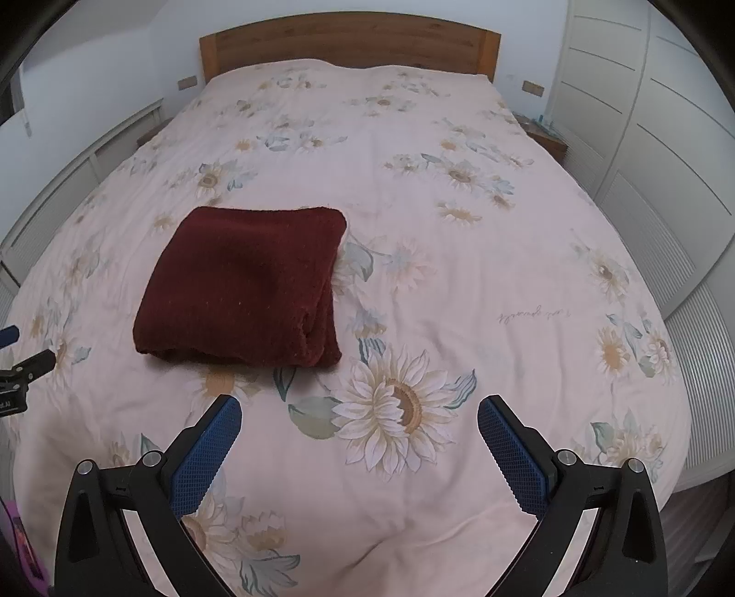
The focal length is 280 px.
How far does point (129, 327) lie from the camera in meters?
0.33

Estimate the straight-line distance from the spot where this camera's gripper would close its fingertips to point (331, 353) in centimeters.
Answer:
17.1

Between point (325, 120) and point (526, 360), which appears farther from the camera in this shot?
point (325, 120)

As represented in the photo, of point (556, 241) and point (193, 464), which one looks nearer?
point (193, 464)

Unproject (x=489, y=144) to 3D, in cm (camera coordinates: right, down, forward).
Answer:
(39.4, -52.2, 70.6)

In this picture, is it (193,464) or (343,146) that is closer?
(193,464)

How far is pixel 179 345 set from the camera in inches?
10.07

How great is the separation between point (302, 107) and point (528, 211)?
33.78 inches

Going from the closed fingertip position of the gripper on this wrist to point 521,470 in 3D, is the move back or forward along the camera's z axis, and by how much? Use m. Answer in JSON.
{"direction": "back", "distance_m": 0.061}

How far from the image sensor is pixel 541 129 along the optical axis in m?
1.31

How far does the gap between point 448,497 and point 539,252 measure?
0.41 metres

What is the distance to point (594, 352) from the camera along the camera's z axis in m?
0.32

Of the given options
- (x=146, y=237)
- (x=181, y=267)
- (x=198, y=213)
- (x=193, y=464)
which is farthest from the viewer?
(x=146, y=237)

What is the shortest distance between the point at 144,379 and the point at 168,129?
4.037ft

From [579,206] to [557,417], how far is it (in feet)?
1.96

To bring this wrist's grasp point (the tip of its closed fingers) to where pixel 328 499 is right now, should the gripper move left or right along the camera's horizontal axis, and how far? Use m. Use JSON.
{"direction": "left", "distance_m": 0.035}

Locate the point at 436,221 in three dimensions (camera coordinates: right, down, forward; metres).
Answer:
(0.124, -0.155, 0.450)

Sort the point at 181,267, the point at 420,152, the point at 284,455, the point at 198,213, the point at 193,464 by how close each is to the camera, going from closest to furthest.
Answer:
the point at 193,464 → the point at 284,455 → the point at 181,267 → the point at 198,213 → the point at 420,152

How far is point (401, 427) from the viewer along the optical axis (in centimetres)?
27.5

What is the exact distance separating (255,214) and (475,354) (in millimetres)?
348

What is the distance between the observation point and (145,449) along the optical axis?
0.24m

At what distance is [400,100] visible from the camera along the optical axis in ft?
2.95

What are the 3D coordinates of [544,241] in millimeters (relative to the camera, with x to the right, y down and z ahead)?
(338, -132, 439)

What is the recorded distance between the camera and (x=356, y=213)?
17.96 inches

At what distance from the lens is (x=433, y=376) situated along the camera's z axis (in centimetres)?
30.7

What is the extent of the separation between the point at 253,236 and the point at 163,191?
0.47 metres

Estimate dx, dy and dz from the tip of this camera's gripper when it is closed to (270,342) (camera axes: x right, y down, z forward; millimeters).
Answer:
(-84, -10, 118)
